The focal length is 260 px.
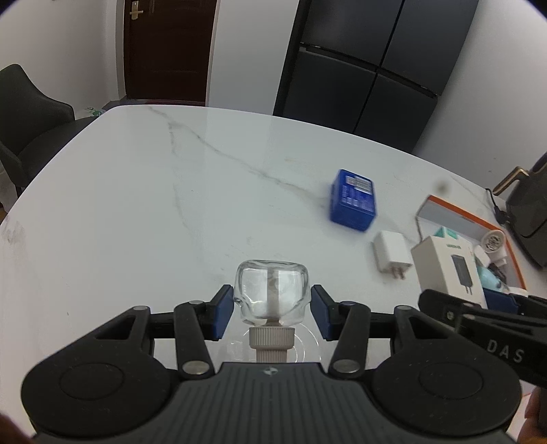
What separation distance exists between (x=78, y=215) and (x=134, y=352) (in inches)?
11.74

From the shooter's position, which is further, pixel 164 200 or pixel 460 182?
pixel 460 182

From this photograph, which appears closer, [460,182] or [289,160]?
[289,160]

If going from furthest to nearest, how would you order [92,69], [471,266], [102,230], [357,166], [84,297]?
[92,69]
[357,166]
[102,230]
[84,297]
[471,266]

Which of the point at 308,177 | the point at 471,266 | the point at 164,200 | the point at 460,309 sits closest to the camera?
the point at 460,309

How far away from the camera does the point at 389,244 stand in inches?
11.60

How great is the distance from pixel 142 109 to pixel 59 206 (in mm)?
298

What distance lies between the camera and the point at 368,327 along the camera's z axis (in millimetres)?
81

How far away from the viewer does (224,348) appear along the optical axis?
20.6cm

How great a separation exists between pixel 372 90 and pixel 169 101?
68.29 inches

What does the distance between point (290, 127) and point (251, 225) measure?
11.22 inches

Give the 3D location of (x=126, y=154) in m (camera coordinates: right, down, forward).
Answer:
(-0.239, -0.130, 0.351)

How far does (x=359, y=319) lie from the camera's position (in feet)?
0.288

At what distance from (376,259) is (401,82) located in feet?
3.953

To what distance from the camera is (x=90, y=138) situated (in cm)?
36.6

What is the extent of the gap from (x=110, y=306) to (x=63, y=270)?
0.083 m

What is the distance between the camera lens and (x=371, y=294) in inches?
10.70

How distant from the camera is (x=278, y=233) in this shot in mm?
304

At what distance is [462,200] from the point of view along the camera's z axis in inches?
18.98

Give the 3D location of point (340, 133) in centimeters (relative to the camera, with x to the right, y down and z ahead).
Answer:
(14.8, -22.6, 52.5)

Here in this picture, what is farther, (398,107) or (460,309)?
(398,107)

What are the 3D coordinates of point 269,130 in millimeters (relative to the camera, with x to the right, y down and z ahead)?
(-9, -200, 464)

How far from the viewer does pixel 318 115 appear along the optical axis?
47.96 inches
